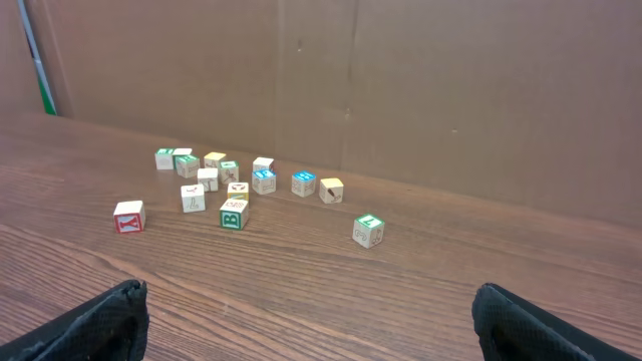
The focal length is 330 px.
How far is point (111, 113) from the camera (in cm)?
84.6
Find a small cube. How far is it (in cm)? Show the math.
Pixel: (130, 210)
Edge pixels: (128, 202), (130, 232)
Size in pixels = sqrt((130 - 128)^2 + (232 - 202)^2) = 30 px
True size: about 3.9 cm
Depth = focal length * true size / size in pixels = 330 * 3.9 / 30 = 42.9 cm
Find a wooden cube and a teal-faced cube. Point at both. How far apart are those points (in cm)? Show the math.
Wooden cube: pixel (235, 210), depth: about 43.4 cm
Teal-faced cube: pixel (304, 179), depth: about 53.0 cm
Offset across the image: about 9.7 cm
Depth offset = 53.0 - 43.4 = 9.6 cm
Total distance = sqrt(offset across the image^2 + depth offset^2) = sqrt(9.7^2 + 9.6^2) = 13.6 cm
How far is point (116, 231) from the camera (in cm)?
42.4
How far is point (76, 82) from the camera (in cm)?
85.0
